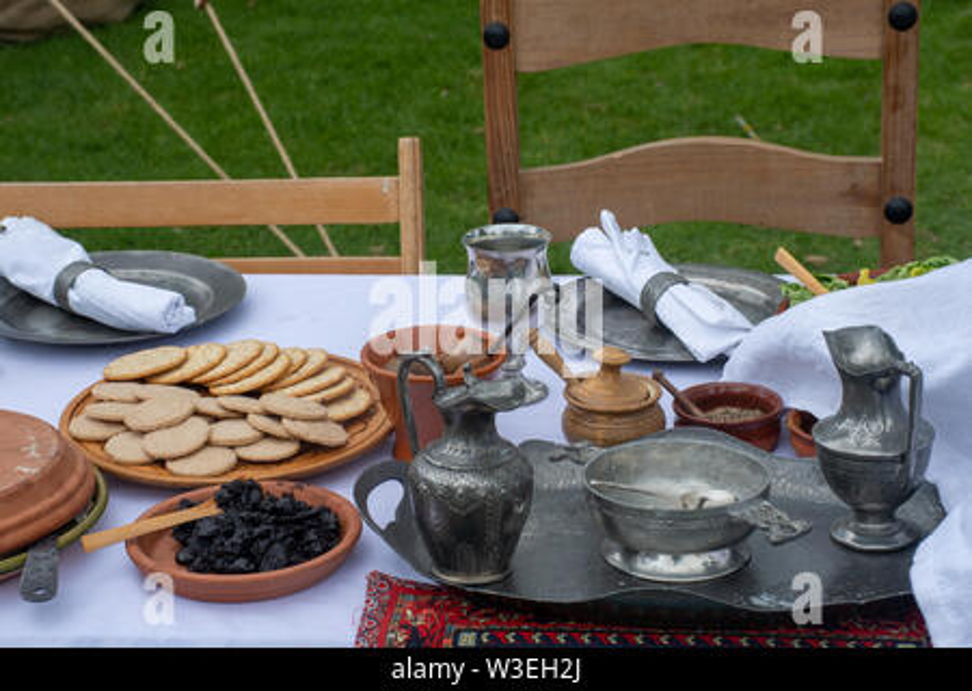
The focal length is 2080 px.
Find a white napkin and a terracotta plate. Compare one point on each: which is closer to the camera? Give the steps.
White napkin: at (675, 305), depth ≈ 201.6 cm
Terracotta plate: at (281, 469), depth ≈ 173.7 cm
Comparison: 173.7 < 201.6
Closer: terracotta plate
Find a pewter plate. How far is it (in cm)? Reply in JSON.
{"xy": [623, 597], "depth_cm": 151.8}
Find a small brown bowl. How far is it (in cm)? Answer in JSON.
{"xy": [245, 584], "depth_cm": 154.9}
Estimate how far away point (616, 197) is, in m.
2.462
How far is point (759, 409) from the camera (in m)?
1.833
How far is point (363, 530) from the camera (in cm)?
166.4
